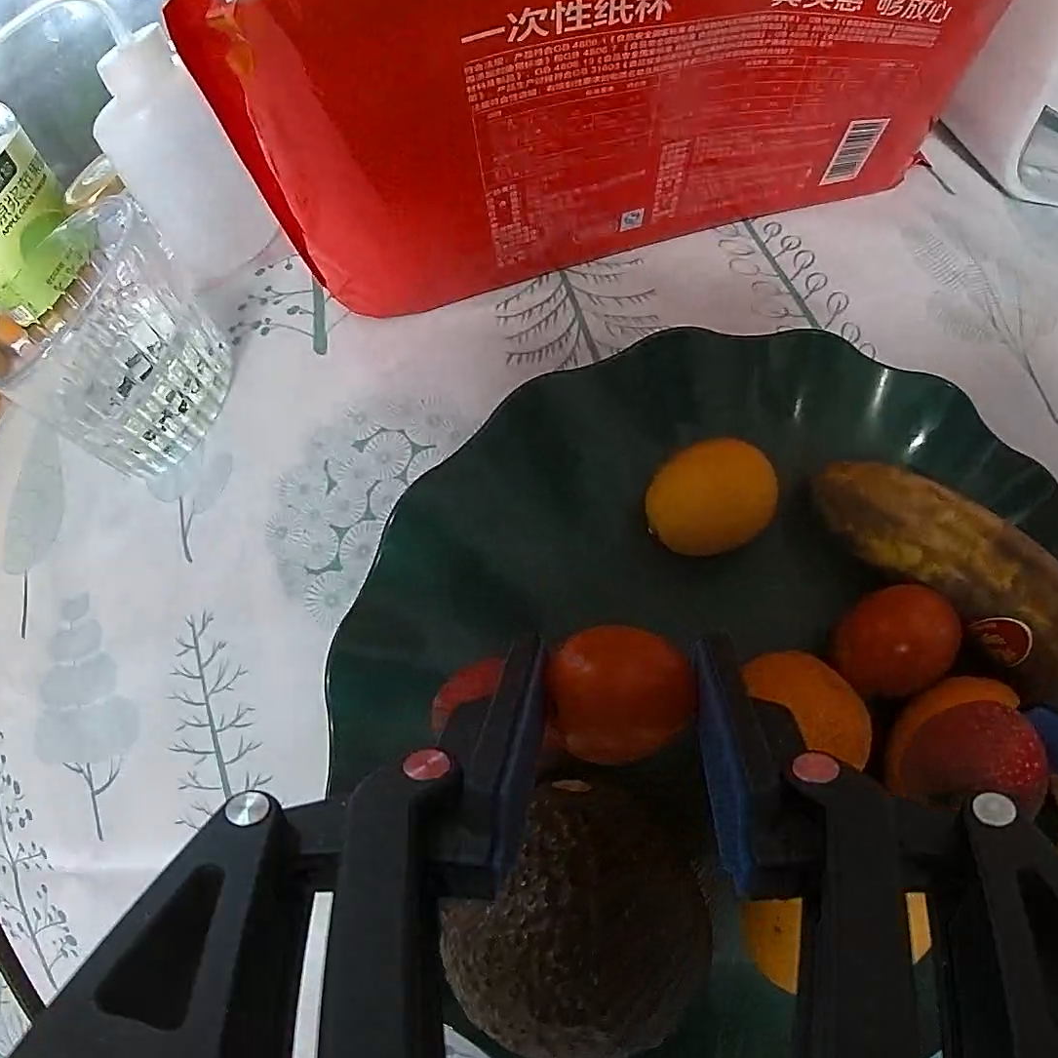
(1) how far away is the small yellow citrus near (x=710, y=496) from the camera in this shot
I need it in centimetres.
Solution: 15.5
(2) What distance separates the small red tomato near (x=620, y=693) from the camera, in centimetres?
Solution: 10.7
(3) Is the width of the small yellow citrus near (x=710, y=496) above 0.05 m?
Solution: no
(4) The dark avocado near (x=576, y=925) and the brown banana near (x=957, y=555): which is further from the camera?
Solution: brown banana
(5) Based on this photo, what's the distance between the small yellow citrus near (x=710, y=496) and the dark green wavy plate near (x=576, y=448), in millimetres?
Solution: 43
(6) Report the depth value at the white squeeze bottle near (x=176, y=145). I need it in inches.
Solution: 6.3
